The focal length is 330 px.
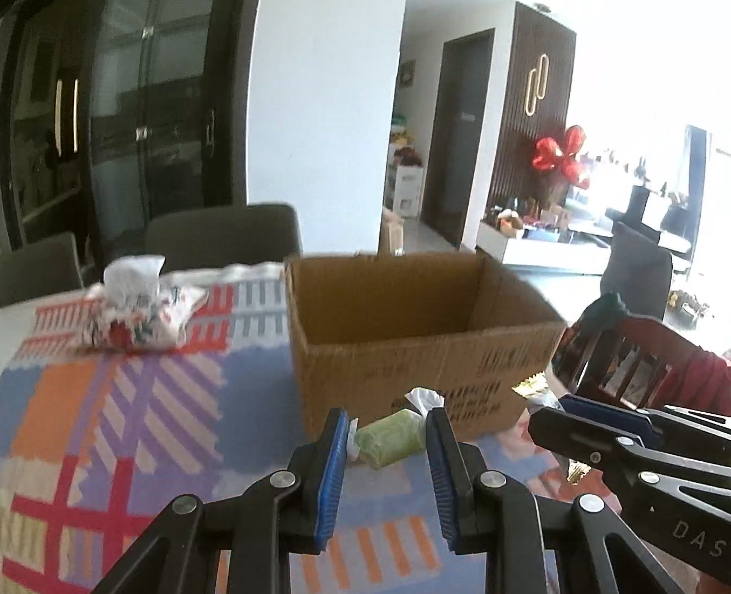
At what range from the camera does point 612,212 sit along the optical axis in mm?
2818

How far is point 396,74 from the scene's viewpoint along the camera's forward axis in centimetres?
118.4

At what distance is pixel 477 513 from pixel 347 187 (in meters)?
1.44

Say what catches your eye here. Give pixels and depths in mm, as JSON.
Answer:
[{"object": "green wrapped candy", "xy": [391, 438], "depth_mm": 118}, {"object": "patchwork-cloth worktop", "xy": [121, 399], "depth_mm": 323}, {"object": "tissue pack", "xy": [140, 313], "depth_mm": 392}]

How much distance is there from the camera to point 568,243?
233.6cm

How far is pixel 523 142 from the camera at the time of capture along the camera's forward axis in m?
2.21

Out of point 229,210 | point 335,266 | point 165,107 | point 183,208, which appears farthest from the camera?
point 183,208

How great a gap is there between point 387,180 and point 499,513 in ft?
13.09

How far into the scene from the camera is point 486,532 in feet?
0.20

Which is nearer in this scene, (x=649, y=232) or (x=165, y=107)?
(x=165, y=107)

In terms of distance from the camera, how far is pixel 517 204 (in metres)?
2.38

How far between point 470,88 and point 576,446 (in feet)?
10.95

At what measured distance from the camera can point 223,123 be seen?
1187mm

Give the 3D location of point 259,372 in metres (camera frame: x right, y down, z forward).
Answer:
(-0.134, 0.092, 0.394)

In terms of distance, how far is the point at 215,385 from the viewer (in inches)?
14.41

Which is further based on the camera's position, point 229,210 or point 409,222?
point 409,222

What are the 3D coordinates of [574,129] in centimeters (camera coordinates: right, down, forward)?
(168.7, -146.2, 211.3)

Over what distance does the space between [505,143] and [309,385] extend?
2.60 m
